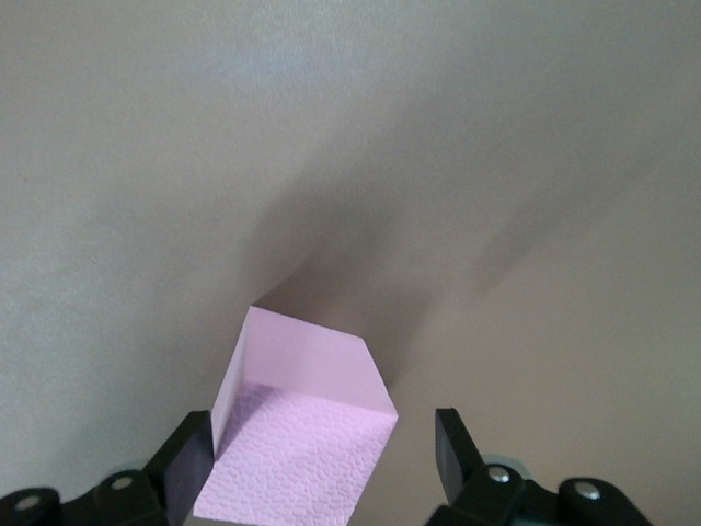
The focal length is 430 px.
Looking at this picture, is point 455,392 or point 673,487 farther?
point 673,487

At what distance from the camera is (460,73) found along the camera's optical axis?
0.179 m

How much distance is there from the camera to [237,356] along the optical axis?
177mm

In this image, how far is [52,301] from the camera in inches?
7.01

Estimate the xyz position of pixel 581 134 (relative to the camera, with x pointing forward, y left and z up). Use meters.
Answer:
(0.197, -0.107, 0.061)

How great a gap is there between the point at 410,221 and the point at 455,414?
88mm

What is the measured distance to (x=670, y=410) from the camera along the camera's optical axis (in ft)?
0.861

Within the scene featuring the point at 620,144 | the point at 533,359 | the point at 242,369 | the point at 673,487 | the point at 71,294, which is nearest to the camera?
the point at 242,369

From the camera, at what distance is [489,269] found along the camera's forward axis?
210mm

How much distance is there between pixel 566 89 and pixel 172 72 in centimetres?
16.8

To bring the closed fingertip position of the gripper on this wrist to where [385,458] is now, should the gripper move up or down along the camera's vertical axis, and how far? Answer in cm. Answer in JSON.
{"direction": "down", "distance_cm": 4.8}

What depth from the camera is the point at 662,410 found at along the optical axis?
26.1 centimetres

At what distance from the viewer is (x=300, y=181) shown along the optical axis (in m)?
0.181

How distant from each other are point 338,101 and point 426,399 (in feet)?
0.512

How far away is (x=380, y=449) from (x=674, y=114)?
0.207 meters

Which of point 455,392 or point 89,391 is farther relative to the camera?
point 455,392

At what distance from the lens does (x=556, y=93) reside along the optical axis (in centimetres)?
18.9

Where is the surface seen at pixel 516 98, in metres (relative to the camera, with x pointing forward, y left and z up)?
(0.187, -0.072, 0.074)

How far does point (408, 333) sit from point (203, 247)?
4.16 inches

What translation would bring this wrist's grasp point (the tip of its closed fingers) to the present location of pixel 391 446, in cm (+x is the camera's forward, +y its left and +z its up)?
(6.8, -3.2, -4.0)

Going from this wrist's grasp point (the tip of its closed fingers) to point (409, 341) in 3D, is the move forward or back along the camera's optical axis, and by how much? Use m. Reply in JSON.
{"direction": "forward", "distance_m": 0.050}

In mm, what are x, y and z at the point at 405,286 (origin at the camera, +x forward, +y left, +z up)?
(205, -25, -11)

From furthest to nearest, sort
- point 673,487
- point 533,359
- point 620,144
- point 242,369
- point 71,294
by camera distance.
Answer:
point 673,487
point 533,359
point 620,144
point 71,294
point 242,369

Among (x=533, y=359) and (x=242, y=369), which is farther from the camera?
(x=533, y=359)

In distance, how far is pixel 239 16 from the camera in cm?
15.8

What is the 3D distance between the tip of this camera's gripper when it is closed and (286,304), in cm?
5.7

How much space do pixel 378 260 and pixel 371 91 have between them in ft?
0.241
